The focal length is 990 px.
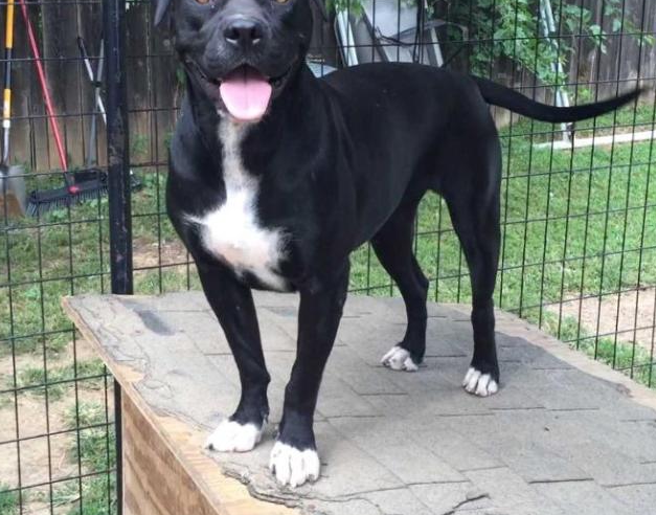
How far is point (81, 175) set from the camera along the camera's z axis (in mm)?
4184

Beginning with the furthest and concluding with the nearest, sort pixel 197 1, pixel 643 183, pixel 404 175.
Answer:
pixel 643 183
pixel 404 175
pixel 197 1

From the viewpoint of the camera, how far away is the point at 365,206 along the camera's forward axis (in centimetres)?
233

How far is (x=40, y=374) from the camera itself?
13.3ft

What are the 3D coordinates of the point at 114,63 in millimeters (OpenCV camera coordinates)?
(-602, -547, 2800)

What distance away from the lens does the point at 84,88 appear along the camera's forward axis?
17.7 feet

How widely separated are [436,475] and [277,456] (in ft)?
1.14

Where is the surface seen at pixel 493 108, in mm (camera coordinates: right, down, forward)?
(1139, -1027, 6816)

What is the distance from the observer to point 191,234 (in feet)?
7.02

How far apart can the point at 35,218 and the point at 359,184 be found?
2.72 meters

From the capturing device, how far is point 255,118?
6.28ft

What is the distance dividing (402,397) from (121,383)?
73 centimetres

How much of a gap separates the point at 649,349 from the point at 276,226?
308cm

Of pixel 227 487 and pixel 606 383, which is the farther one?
pixel 606 383

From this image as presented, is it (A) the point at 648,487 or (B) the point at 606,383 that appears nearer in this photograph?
(A) the point at 648,487

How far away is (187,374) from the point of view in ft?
8.54

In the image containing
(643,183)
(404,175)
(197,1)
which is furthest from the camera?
(643,183)

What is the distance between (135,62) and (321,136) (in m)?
3.02

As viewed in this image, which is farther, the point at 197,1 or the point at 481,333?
the point at 481,333

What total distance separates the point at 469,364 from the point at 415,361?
0.16 meters

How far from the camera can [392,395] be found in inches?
104

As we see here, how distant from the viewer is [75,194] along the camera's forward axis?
13.8ft

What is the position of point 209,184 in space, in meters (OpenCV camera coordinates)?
(-0.25, -0.15, 2.08)
